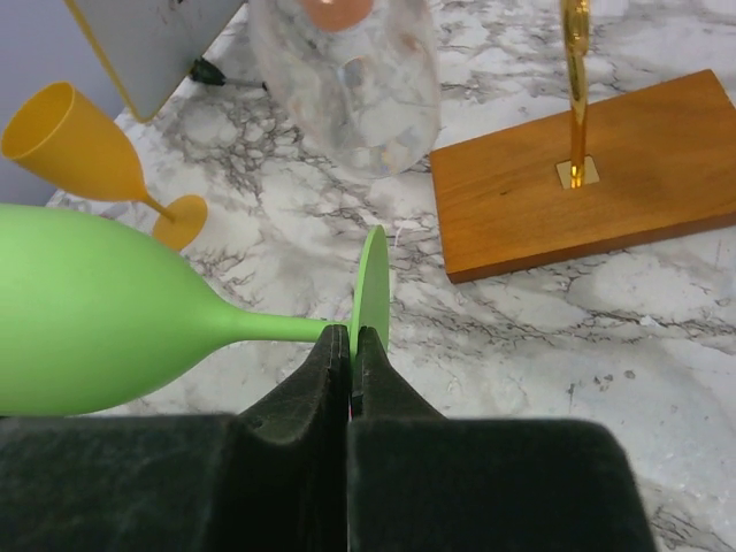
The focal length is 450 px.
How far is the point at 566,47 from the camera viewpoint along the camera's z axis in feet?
0.816

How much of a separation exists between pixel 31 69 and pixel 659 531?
2.727 ft

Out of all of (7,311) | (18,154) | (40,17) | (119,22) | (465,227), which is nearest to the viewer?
(7,311)

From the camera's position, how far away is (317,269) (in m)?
0.402

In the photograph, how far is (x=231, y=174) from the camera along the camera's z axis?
0.506 meters

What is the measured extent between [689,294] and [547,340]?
3.58 inches

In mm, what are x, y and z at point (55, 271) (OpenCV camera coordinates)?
(-101, -2, 143)

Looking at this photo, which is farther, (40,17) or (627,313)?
(40,17)

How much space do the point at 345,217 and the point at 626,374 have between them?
256mm

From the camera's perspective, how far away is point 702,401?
257 millimetres

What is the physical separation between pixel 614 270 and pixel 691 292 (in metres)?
0.046

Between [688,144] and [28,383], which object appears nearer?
[28,383]

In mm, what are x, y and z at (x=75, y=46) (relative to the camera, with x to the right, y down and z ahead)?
(-422, -332, 635)

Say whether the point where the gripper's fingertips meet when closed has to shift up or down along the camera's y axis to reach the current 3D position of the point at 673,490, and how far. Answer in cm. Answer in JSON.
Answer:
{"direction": "down", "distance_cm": 9.7}

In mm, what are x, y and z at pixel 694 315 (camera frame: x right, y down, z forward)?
(201, 23, 277)

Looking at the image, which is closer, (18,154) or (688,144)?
(688,144)

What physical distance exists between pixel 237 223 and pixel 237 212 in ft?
0.051

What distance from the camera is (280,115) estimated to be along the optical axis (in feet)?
1.697

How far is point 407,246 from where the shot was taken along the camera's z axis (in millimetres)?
378

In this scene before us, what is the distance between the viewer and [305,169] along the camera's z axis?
464mm

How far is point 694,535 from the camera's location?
234 millimetres

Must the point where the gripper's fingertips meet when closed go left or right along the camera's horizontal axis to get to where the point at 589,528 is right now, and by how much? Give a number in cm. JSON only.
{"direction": "right", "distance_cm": 1.9}

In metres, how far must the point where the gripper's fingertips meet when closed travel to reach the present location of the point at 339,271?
0.245

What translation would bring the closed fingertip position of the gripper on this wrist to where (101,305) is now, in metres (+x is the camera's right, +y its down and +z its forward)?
(-0.081, -0.011, -0.005)

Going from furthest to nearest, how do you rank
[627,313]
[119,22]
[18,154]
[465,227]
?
[119,22] > [18,154] > [465,227] > [627,313]

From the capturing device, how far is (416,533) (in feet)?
0.092

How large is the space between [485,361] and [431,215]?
0.439 ft
